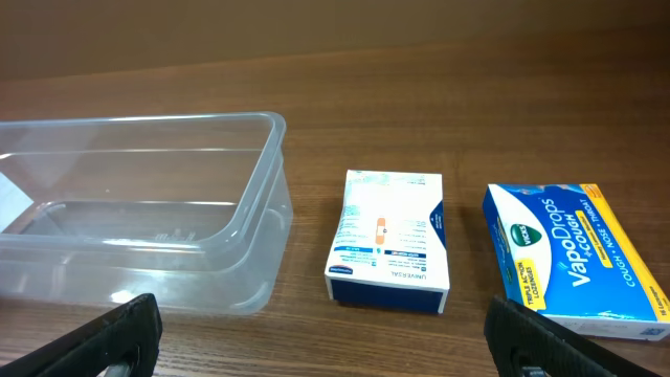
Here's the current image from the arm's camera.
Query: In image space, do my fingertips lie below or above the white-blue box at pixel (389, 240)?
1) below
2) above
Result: 1
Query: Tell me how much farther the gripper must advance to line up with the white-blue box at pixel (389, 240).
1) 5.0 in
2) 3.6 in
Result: 1
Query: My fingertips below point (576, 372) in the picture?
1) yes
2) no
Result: 2
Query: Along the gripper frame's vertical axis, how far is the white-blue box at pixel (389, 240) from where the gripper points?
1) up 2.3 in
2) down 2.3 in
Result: 2
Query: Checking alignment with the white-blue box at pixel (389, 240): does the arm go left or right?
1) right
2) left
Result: 1
